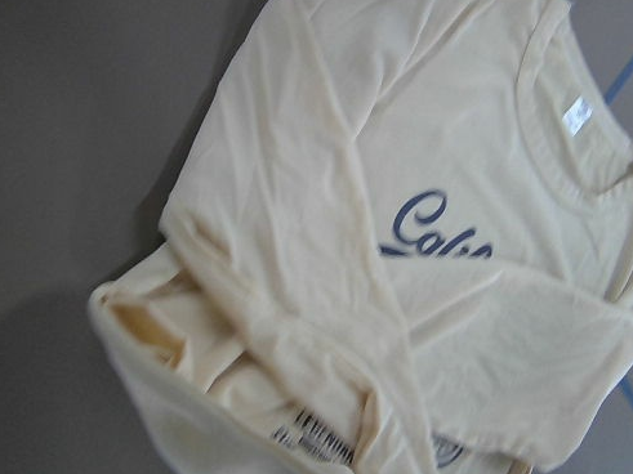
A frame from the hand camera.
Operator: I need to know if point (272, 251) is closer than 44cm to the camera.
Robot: Yes.
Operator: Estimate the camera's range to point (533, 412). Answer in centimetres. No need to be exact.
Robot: 48cm.
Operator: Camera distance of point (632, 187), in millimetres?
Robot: 514mm.
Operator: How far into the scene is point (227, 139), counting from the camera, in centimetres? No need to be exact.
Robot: 33cm.
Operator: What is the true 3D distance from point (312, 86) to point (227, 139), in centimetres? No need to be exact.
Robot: 6cm.
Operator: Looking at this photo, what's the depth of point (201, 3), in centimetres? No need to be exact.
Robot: 32cm.
